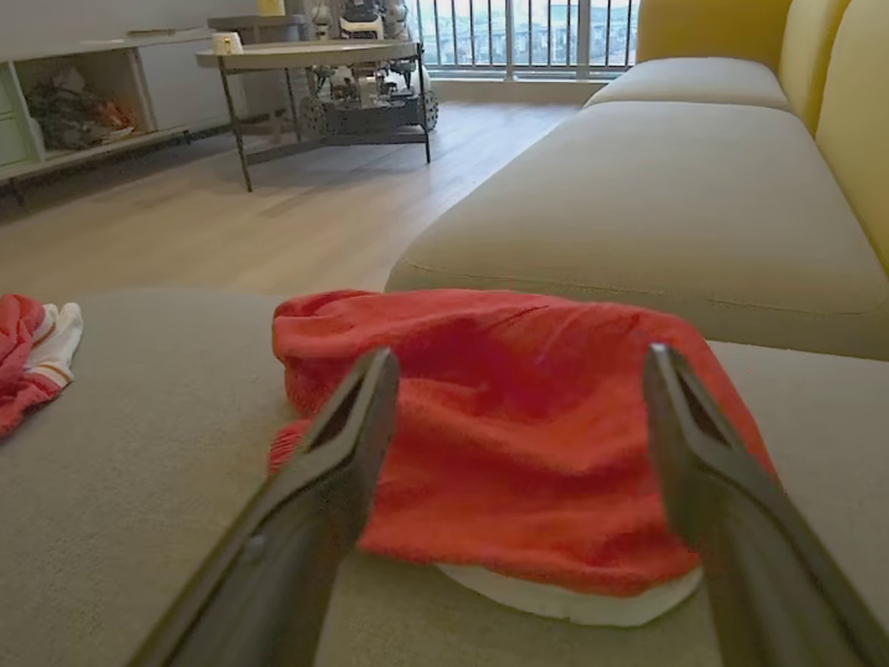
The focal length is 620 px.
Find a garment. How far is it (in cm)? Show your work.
Location: (509, 439)
Opposite edges: (498, 603), (536, 295)
Size in the image = √((536 - 498)² + (603 - 295)²) = 310 px
Physical size ≈ 12.9 cm
Distance = focal length · physical size / size in the image = 620 · 12.9 / 310 = 25.8 cm
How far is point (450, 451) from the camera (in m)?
0.259
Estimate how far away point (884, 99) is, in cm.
81.4
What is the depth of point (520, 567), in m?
0.223
